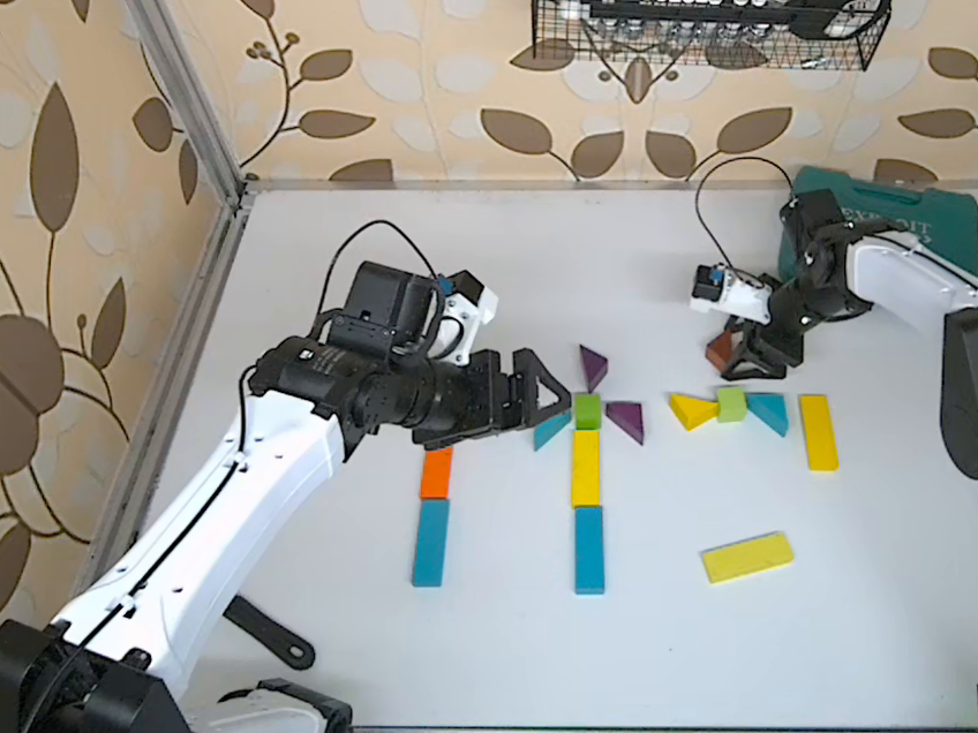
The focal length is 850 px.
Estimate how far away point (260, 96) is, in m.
1.153
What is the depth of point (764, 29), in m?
0.900
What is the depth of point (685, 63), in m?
1.131
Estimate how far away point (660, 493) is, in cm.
93.7
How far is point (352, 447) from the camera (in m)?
0.576
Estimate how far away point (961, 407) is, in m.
0.628
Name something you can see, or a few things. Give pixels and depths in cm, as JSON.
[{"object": "purple triangle block", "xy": [626, 415], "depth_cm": 98.1}, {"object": "teal triangle block", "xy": [773, 409], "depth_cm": 97.5}, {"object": "long yellow block", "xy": [751, 556], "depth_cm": 88.6}, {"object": "socket rail with sockets", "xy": [694, 9], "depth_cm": 83.5}]
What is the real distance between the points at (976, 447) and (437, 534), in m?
0.549
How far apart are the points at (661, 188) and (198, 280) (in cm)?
67.0
